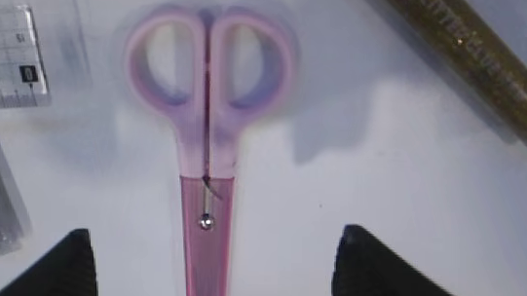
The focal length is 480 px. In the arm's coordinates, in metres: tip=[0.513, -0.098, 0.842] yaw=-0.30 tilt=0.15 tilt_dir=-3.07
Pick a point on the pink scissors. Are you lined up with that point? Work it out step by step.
Pink scissors: at (207, 169)
Spot straight below the gripper: (227, 158)
Error right in the picture ≈ -0.007 m
Error up in the picture ≈ -0.004 m
Picture right, in the arm's axes = (cos(yaw), sin(yaw)) = (cos(-0.30), sin(-0.30)) = (0.955, -0.296)
Picture up, in the arm's axes = (-sin(yaw), cos(yaw)) = (0.296, 0.955)
Move = error right × picture right + error up × picture up = -0.007 × (0.955, -0.296) + (-0.004) × (0.296, 0.955) = (-0.008, -0.002) m
New position = tip + move = (0.513, -0.098) + (-0.008, -0.002) = (0.505, -0.100) m
Distance to move = √((-0.008)² + (-0.002)²) = 0.008 m
Lined up (within 0.02 m)? 0.008 < 0.02, so yes
